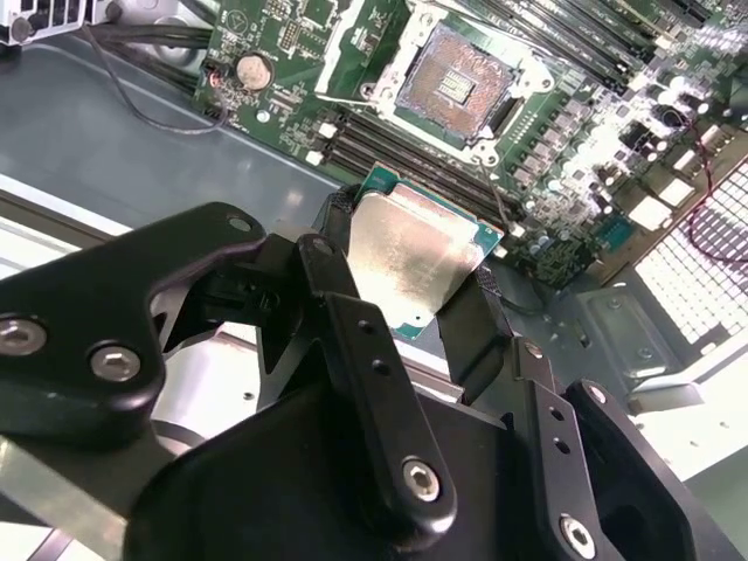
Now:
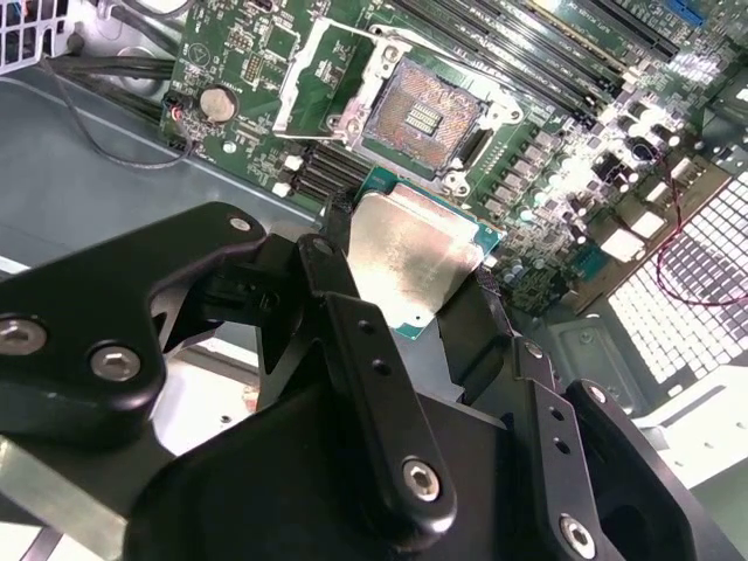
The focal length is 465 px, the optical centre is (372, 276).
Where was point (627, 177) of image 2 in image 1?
[654, 145]
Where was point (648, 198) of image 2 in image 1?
[675, 166]
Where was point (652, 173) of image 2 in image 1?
[679, 142]
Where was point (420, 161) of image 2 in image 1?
[451, 130]
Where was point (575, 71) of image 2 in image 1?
[607, 38]
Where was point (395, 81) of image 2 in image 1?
[430, 48]
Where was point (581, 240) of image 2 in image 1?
[607, 210]
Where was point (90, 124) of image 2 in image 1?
[129, 91]
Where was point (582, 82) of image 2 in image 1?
[613, 49]
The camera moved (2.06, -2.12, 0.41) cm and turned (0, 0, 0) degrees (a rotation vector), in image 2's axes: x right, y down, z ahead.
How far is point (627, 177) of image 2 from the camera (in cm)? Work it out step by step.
In image 1: (654, 145)
Lens distortion: small
Corrected for the turn = (654, 145) rotated by (0, 0, 0) degrees = (654, 145)
Disparity in y = 145 - 177 = -32 px
Pixels from centre = 145 - 276 = -131 px
Depth = (focal length * move down - pixels from centre * move ahead) / disparity = (465 * (-2.12) - (-131) * 0.41) / (-32) = (-985.8 - (-53.71)) / (-32) = -932.09 / (-32) = 29.1 cm
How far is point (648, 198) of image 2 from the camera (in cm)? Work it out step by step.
In image 1: (675, 166)
Lens distortion: small
Corrected for the turn = (675, 166) rotated by (0, 0, 0) degrees = (675, 166)
Disparity in y = 166 - 198 = -32 px
Pixels from centre = 166 - 276 = -110 px
Depth = (focal length * move down - pixels from centre * move ahead) / disparity = (465 * (-2.12) - (-110) * 0.41) / (-32) = (-985.8 - (-45.1)) / (-32) = -940.7 / (-32) = 29.4 cm
